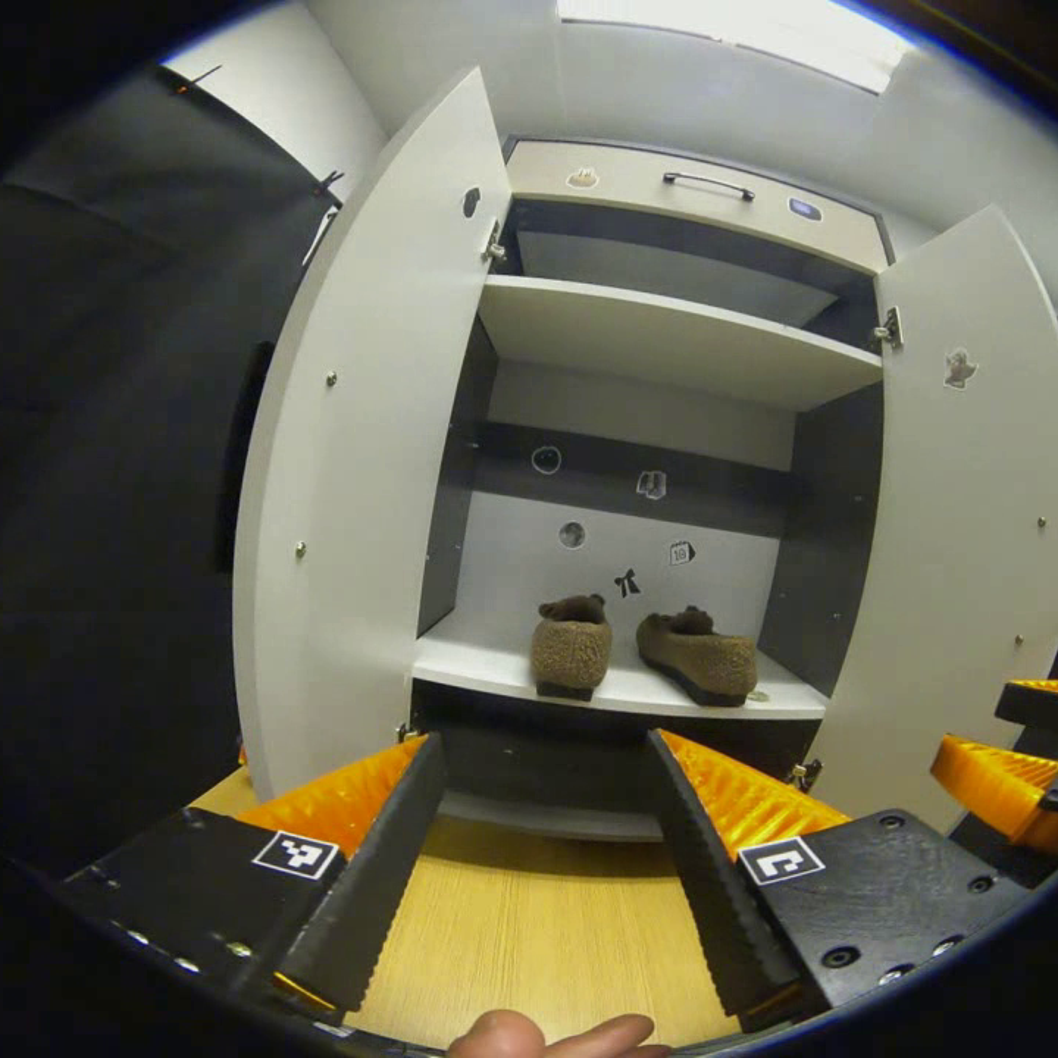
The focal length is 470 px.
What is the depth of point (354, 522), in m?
0.275
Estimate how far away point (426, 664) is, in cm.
45.2
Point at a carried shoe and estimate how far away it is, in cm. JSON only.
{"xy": [570, 648], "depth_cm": 41.5}
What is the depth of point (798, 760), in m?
0.468
